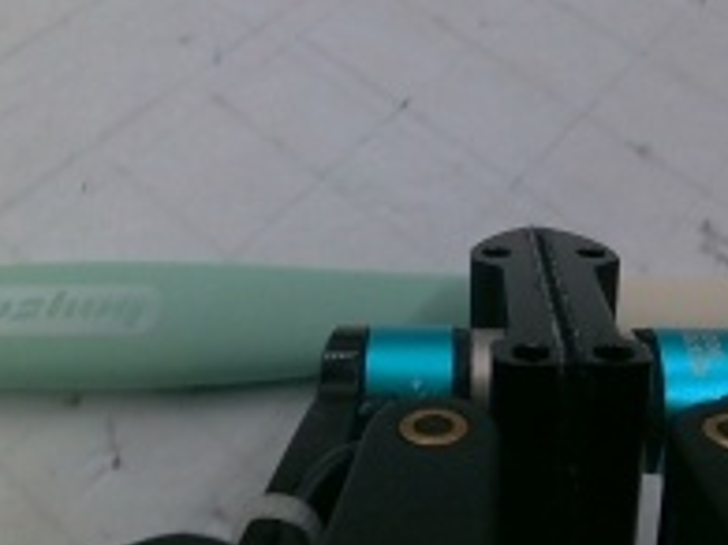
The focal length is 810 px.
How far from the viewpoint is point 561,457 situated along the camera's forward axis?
7.4 centimetres

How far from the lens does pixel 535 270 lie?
0.088m

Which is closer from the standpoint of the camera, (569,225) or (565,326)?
(565,326)

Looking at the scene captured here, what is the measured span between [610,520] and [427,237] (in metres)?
0.058

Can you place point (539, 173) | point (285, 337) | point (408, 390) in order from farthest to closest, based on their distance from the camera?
point (539, 173) > point (285, 337) > point (408, 390)

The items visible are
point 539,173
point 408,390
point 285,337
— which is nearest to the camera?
point 408,390

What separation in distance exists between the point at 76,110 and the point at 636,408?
0.103 m

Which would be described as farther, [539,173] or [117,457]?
[539,173]

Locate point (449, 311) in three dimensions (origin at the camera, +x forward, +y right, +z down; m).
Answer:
(0.098, 0.011, 0.005)

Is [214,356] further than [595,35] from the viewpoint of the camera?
No

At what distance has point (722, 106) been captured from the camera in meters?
0.136

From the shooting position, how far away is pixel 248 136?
133 millimetres

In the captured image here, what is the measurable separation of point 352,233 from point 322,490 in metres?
0.059

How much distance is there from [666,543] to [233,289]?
62 mm

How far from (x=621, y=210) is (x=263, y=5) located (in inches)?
2.91

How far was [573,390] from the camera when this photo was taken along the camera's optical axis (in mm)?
73

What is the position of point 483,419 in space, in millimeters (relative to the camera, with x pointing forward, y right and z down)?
(68, 10, 12)

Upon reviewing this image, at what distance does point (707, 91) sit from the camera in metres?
0.137

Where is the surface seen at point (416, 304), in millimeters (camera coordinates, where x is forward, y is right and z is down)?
(98, 7, 4)

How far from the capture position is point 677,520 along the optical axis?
0.065 m

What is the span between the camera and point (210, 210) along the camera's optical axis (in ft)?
0.411

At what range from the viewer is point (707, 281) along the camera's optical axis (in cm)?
11.8
